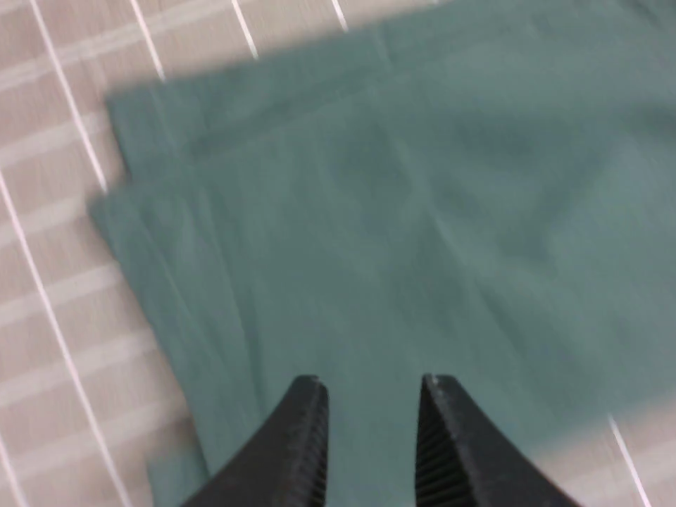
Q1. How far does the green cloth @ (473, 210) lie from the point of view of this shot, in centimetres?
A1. Around 30.5 centimetres.

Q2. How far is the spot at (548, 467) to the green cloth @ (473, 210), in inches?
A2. Approximately 5.1 inches.

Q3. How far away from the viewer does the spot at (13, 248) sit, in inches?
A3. 12.7 inches or so.

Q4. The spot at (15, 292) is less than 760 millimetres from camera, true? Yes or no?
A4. Yes

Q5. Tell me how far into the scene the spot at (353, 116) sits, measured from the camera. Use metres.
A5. Close to 0.311 metres.

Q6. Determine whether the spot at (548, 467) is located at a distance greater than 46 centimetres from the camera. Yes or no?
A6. No

